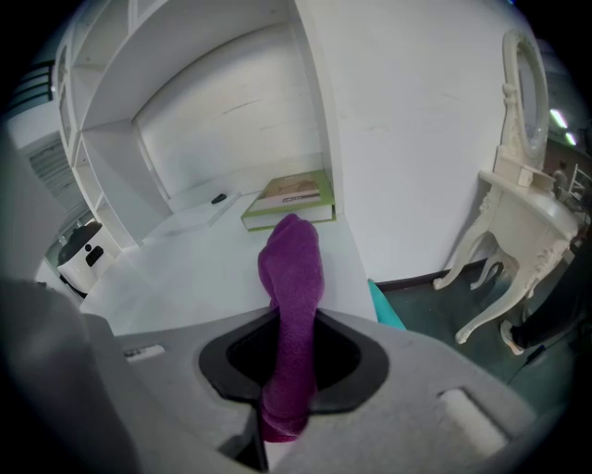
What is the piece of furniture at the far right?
It is an ornate cream-coloured dressing table with a mirror.
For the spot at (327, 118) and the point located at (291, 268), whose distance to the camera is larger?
Of the two, the spot at (327, 118) and the point located at (291, 268), the farther is the spot at (327, 118).
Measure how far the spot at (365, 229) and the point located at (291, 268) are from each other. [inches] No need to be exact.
A string stretched from the spot at (365, 229) to the point located at (291, 268) would measure 20 inches.
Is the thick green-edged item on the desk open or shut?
Shut
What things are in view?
A purple fuzzy item in a gripper, a white desk with shelves, a green-edged book or box, a small black object, a teal object and an ornate dressing table with a mirror are in view.
